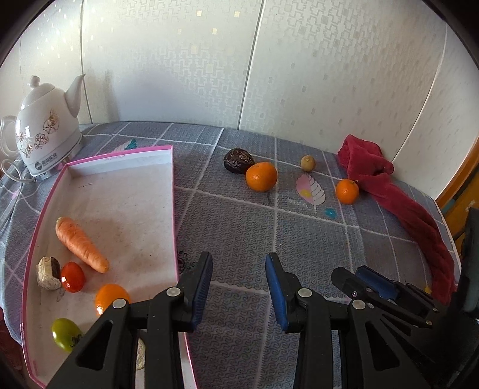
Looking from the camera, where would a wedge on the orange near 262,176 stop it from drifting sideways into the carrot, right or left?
left

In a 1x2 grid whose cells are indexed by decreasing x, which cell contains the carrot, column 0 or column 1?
column 1

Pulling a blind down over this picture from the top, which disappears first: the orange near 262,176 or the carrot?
the orange

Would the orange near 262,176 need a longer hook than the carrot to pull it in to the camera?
yes

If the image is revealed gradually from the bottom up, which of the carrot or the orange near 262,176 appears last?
the orange

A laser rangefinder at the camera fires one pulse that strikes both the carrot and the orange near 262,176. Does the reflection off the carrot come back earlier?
yes

